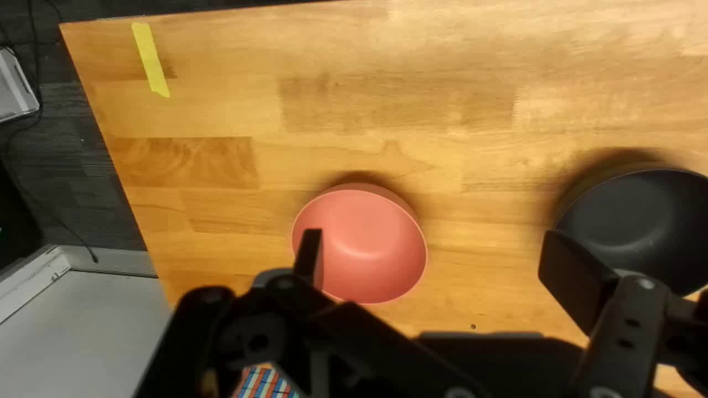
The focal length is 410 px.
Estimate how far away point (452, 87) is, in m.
0.44
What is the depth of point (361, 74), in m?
0.46
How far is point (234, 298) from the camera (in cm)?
11.0
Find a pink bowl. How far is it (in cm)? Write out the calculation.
Position in the image: (374, 249)
Endpoints: (325, 191), (398, 296)
Span in pixels = √((398 − 325)² + (296 − 191)²) = 128 px
Physical span ≈ 16.7 cm
Depth = focal length × physical span ÷ span in pixels = 410 × 16.7 ÷ 128 = 53.5 cm
